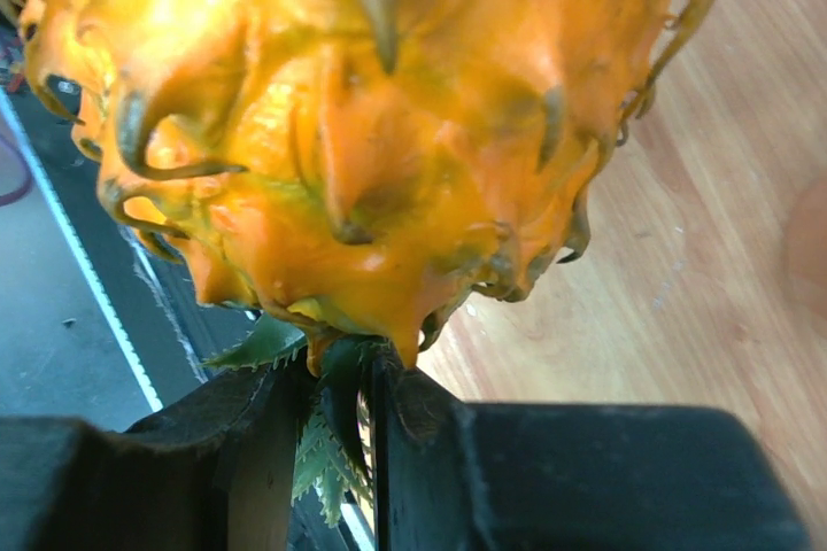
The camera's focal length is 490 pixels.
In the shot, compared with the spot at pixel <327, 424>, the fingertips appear higher.
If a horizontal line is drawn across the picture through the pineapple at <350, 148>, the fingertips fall below it.
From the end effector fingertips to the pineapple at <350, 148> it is 8.6cm.
